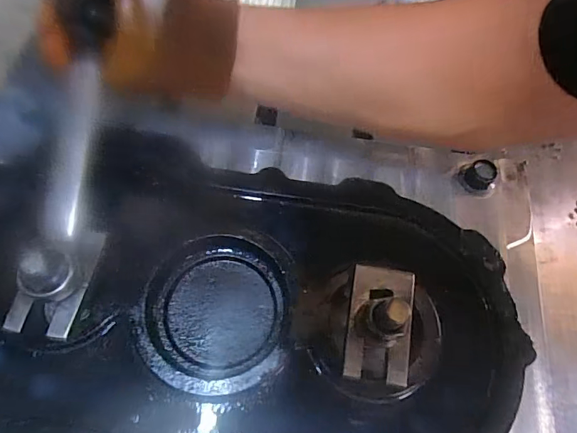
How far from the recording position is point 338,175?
0.39 metres

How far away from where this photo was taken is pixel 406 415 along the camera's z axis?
10.51 inches

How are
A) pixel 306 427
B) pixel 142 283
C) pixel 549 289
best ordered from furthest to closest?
pixel 549 289 > pixel 142 283 > pixel 306 427

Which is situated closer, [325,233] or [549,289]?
[325,233]

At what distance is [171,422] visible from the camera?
0.26 metres

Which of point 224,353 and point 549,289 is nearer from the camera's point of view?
point 224,353

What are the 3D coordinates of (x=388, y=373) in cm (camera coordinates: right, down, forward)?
(6.1, 9.6, 26.1)

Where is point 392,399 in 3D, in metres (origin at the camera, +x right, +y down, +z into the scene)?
(0.067, 0.116, 0.272)

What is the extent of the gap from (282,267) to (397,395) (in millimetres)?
111

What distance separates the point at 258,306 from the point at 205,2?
0.22m

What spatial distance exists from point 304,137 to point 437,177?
0.414 feet

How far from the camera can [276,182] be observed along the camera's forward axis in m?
0.32

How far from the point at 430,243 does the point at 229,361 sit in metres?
0.17

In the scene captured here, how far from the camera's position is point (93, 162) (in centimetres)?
28.9

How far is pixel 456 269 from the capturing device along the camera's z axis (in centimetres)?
30.8

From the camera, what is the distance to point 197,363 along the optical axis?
28.3 centimetres

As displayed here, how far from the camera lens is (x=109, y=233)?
0.29m

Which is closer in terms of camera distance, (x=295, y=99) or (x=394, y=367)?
(x=394, y=367)

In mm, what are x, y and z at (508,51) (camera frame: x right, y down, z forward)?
(134, -101, 262)

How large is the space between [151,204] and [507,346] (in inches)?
10.25

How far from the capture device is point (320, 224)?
31.8 cm

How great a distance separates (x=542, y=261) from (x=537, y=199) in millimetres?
65

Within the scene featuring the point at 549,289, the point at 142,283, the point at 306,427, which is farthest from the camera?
the point at 549,289
